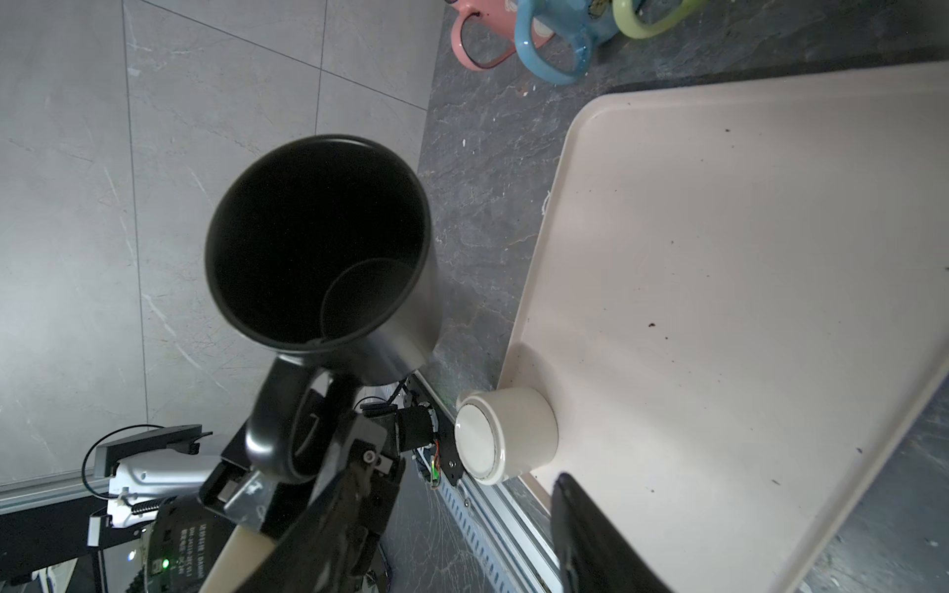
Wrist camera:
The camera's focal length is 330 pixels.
- Given the gripper's current pointing direction, how far ahead of the fingertips is the cream mug at pixel 505,434? Use inches. Format: JSON
- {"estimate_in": 6.6}
- How far apart sideways are the gripper tips and the cream mug at pixel 505,434, and in what direction? Use inches. Format: JSON Use signs: + is left.
- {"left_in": -2.1}
